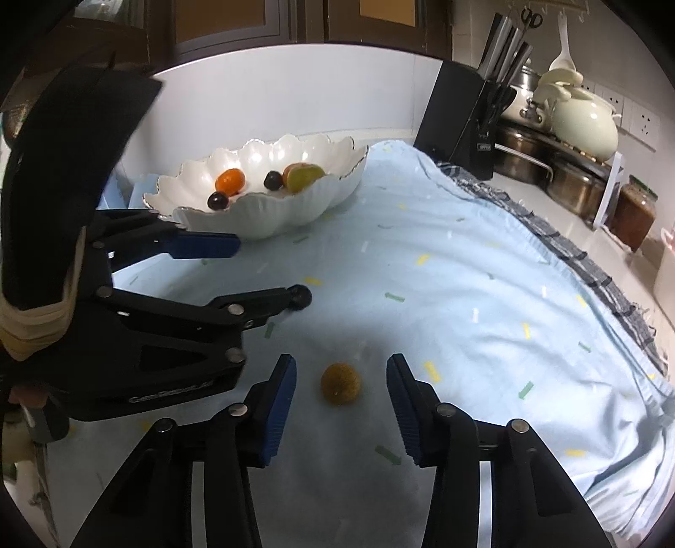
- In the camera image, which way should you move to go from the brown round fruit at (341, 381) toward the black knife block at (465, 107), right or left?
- right
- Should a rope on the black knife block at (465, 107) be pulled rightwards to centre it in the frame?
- no
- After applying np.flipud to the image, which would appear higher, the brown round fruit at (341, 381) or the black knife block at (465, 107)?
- the brown round fruit
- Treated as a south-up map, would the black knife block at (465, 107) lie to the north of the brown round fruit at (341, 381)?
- no
